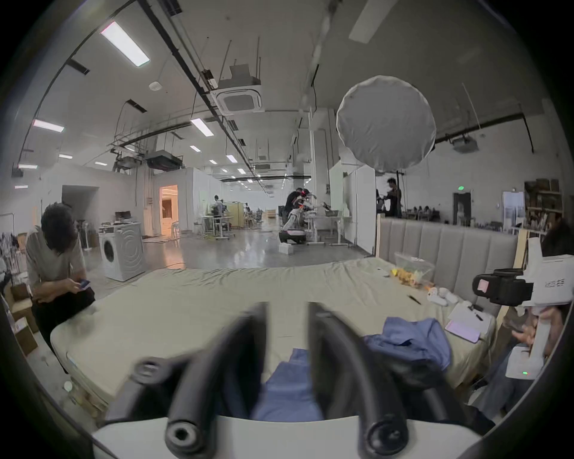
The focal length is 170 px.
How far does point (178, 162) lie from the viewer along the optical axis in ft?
19.86

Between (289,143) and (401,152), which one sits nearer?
(401,152)

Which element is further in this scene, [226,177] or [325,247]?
[226,177]

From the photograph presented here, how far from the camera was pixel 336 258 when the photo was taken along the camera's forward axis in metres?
3.02

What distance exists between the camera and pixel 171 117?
15.764ft

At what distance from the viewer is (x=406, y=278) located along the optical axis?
0.79 meters

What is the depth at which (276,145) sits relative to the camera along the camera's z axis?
7.79 meters

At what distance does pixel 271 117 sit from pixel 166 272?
24.589 feet

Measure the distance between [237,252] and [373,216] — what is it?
3.04m

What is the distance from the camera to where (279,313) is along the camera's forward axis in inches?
26.70

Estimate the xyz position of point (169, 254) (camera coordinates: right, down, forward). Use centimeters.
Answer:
(-293.2, 61.0, 356.9)

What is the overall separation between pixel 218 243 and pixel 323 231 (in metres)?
3.63

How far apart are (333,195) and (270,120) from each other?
4.84m

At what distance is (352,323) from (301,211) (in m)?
4.03

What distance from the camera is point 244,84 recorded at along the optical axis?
237.6 centimetres

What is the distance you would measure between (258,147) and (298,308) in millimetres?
8531

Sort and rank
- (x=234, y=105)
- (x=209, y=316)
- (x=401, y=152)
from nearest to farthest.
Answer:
(x=209, y=316), (x=401, y=152), (x=234, y=105)

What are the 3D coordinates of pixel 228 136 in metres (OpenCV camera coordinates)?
(-2.051, -3.293, 5.177)

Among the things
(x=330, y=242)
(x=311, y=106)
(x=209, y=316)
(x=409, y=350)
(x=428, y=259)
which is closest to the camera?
(x=409, y=350)

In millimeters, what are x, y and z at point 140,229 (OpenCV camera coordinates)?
(-2419, -6, 2128)

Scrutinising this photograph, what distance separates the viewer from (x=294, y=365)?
0.38 meters

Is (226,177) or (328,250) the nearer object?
(328,250)

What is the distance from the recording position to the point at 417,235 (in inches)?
34.91
